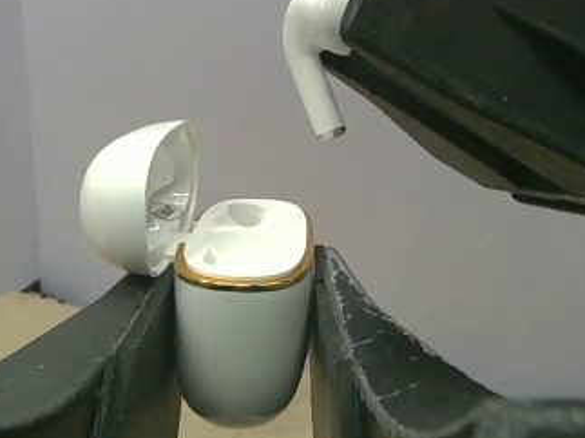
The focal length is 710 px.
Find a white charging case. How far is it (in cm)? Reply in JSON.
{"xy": [241, 259], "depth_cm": 11.3}
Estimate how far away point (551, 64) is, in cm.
15.3
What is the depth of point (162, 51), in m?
0.780
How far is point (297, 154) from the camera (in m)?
0.740
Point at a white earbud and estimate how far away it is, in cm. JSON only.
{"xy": [317, 9], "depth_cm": 13.7}
